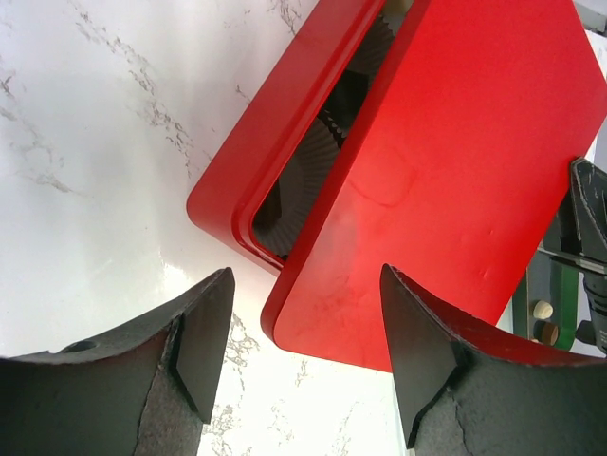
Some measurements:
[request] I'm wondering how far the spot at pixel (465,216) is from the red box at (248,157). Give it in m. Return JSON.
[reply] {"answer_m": 0.126}
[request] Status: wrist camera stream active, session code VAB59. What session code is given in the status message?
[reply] The session code is VAB59.
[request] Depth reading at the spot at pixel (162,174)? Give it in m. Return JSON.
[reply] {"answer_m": 0.190}
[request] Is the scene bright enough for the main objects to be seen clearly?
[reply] Yes, the scene is brightly lit and the main objects are clearly visible.
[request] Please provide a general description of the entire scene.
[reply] A red box with rounded corners rests on a white, marble-patterned surface, with its red lid tilted partly off to reveal dark, pleated material inside. Two dark gripper fingers extend from the bottom edge of the view. At the right, another dark mechanical part touches the lid, and part of a green-edged object is visible beneath it.
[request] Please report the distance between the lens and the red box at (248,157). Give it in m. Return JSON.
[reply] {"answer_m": 0.167}
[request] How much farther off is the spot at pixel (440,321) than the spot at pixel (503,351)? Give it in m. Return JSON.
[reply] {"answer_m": 0.022}
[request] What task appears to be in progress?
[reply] Opening or closing a lidded box.
